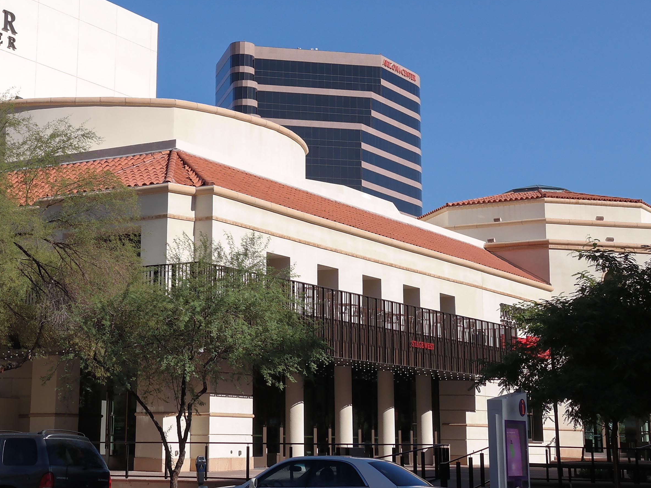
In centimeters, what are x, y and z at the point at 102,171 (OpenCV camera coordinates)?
(-641, -208, 3230)

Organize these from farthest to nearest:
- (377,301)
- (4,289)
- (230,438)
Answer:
(377,301)
(230,438)
(4,289)

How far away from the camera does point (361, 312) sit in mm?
37904

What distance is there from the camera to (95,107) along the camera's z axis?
134 feet

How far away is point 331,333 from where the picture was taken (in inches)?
1400

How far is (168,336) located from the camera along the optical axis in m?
24.6

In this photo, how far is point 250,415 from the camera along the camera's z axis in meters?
33.7

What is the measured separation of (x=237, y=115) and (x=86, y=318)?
19.4 meters

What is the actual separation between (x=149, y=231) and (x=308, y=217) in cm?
628

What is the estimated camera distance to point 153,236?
108 feet

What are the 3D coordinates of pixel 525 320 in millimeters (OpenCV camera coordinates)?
(5984, 2262, 34956)

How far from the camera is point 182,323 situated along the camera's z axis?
79.4 feet

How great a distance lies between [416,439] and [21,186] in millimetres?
22362

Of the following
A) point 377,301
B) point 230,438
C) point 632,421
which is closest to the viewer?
point 230,438

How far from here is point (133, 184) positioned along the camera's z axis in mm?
33618

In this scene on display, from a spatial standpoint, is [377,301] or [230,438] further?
[377,301]

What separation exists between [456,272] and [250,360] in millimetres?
21766

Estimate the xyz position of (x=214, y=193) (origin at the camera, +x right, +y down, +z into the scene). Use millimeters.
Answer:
(-3225, -1467, 33001)

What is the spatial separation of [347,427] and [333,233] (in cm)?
680

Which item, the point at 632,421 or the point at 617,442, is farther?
the point at 632,421

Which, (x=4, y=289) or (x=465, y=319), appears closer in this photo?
(x=4, y=289)

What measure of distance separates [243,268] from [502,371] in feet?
34.4

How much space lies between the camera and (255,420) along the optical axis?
36581mm
